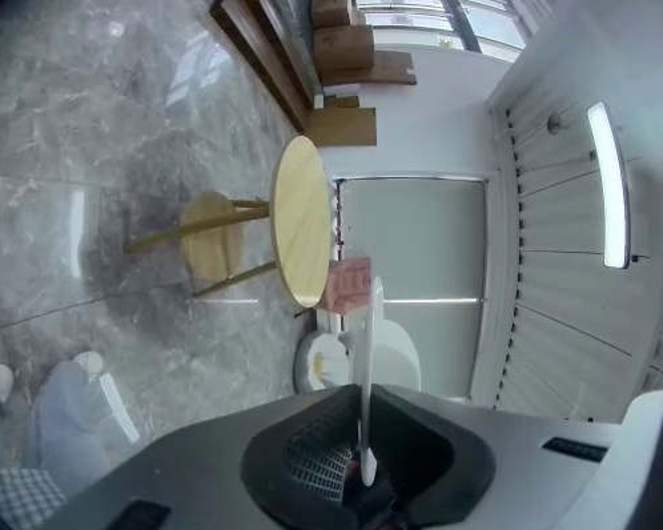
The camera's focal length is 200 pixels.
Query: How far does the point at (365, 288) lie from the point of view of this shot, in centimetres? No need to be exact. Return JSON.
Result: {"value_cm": 250}
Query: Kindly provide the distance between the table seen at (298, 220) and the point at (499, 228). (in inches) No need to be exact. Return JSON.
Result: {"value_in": 107}
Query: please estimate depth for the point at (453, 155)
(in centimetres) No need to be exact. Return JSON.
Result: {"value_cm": 215}
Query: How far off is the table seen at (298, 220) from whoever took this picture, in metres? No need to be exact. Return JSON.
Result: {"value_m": 0.59}
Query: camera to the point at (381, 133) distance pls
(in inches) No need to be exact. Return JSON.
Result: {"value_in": 92}
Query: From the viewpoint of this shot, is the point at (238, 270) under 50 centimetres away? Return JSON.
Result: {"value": false}
